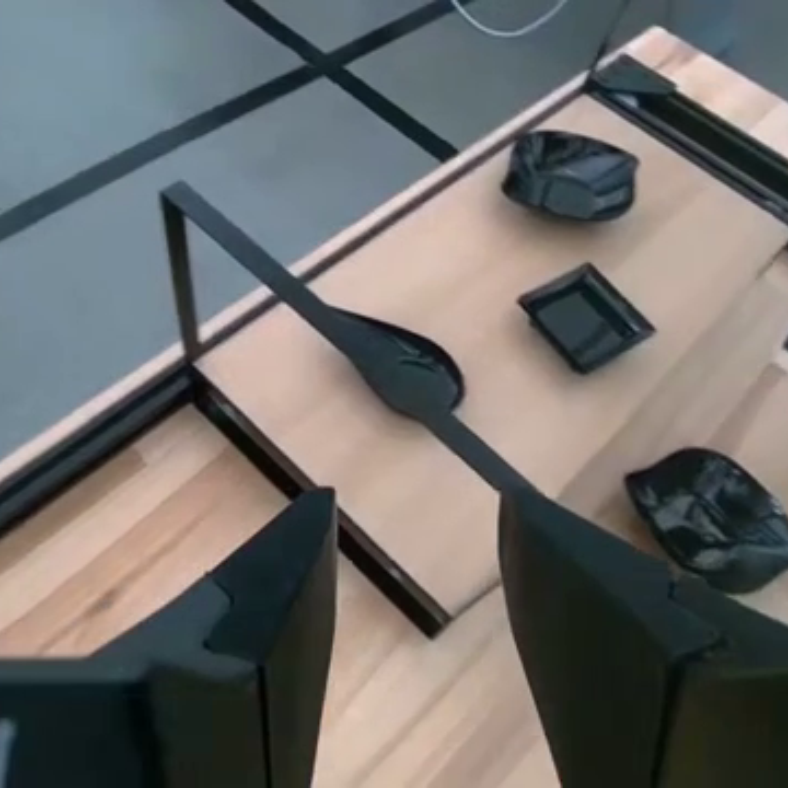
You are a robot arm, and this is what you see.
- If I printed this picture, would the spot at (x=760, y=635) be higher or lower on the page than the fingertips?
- lower
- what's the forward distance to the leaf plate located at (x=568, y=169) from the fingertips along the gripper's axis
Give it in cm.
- 39.5 cm
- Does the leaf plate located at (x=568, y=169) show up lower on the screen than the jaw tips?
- no
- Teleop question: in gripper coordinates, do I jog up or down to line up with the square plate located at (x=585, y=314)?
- down
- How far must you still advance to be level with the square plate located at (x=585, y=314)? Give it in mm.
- 333 mm
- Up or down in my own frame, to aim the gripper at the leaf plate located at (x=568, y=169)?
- up
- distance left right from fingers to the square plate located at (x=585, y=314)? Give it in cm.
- right by 12.9 cm
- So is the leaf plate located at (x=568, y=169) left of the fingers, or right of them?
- right
